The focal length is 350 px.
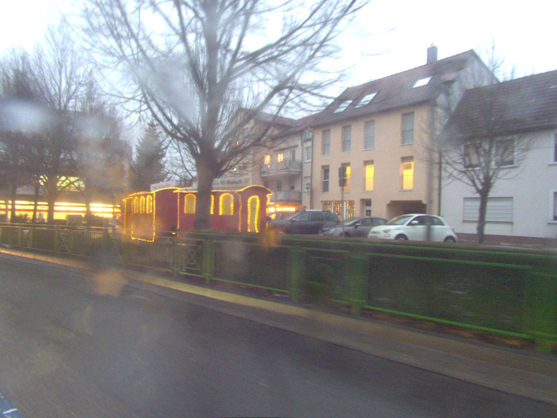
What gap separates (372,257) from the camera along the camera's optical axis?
4751mm

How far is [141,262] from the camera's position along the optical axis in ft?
27.5

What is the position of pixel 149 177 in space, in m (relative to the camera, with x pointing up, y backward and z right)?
(2.00, -22.19, -8.42)

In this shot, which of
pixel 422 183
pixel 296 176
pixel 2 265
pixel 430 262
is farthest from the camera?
pixel 296 176

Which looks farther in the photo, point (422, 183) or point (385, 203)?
point (385, 203)

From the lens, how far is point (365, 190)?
26272 mm

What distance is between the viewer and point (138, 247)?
8.64 meters

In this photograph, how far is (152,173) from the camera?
22880 mm

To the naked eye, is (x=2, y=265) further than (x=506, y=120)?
No

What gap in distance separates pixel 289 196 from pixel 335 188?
5.61 meters

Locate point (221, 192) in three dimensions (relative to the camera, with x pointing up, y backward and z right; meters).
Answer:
(0.54, -11.43, -1.88)

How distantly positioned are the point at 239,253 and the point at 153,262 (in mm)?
3089

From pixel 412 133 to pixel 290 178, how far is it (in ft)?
43.7

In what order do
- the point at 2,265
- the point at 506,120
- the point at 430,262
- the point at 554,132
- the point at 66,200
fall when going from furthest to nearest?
the point at 66,200 > the point at 554,132 > the point at 506,120 > the point at 2,265 > the point at 430,262

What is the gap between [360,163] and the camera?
26357mm

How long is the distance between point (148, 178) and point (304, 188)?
15.5 m

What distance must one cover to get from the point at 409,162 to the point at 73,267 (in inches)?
835

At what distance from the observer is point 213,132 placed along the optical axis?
7727 mm

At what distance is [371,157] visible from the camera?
2569 centimetres

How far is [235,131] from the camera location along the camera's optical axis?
774 centimetres

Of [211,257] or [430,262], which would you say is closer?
[430,262]

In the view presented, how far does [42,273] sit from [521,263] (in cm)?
931

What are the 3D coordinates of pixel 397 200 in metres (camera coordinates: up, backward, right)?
(0.58, -24.28, 8.08)
